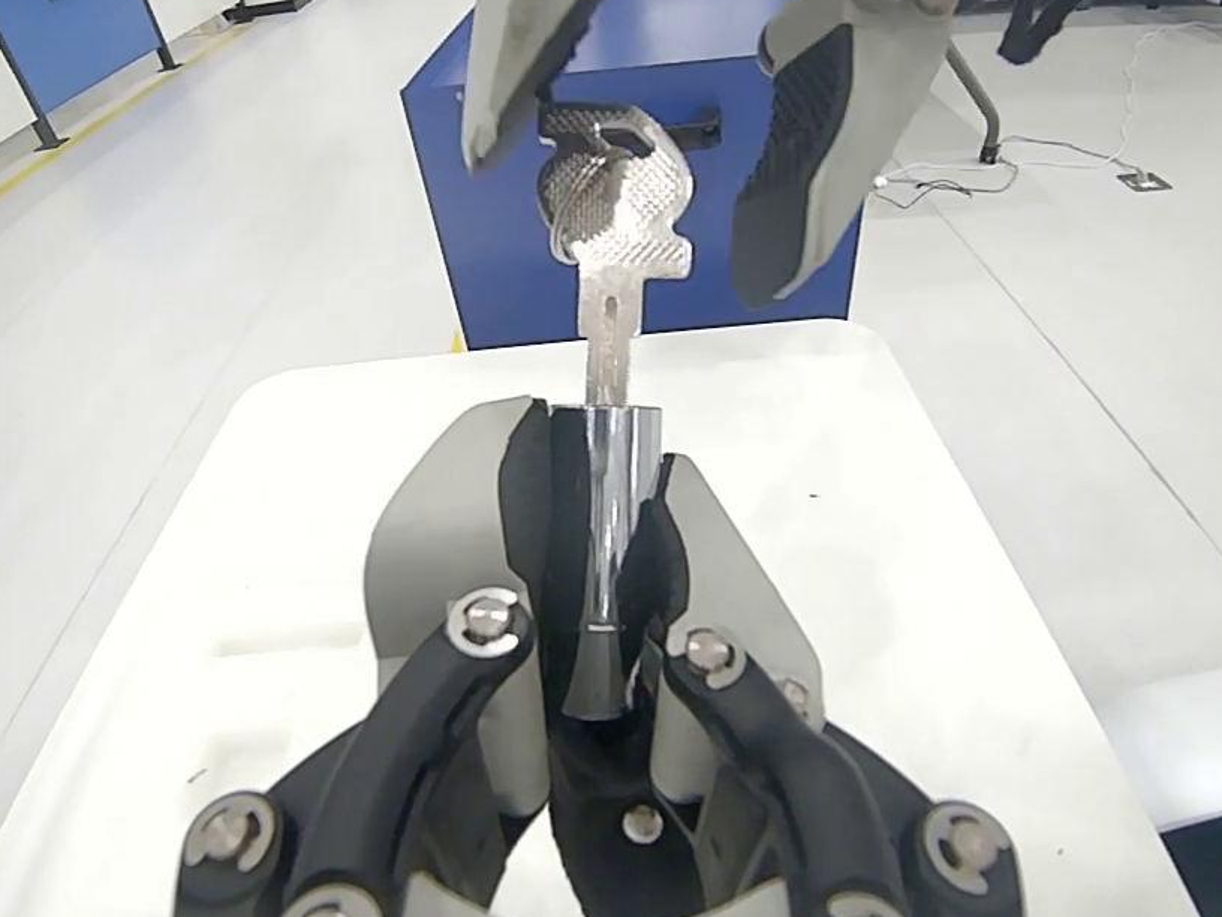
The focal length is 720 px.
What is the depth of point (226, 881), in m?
0.063
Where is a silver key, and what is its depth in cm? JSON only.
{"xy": [617, 185], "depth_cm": 11.7}
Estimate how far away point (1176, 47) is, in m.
3.133
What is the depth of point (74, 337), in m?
2.034
